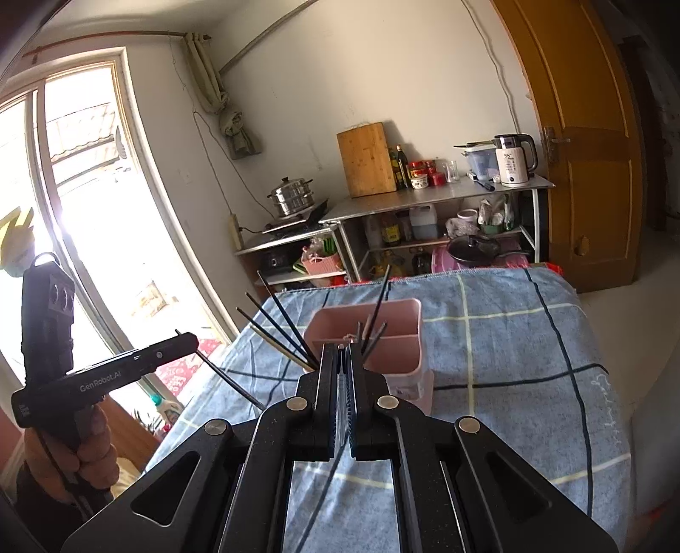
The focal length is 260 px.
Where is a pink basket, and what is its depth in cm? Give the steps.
Position in the image: (319, 266)
Opposite edges: (306, 269), (341, 261)
Apparent size = √((341 - 306)² + (269 - 261)²) = 36 px
Real size ≈ 21.4 cm
Depth = focal length × real size / apparent size = 260 × 21.4 / 36 = 154.6 cm
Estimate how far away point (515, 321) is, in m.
0.380
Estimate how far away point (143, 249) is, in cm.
257.6
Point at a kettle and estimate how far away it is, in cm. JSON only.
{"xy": [513, 166], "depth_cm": 86.7}
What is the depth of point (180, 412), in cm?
110.2
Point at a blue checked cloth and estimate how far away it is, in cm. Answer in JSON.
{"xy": [497, 354], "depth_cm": 34.2}
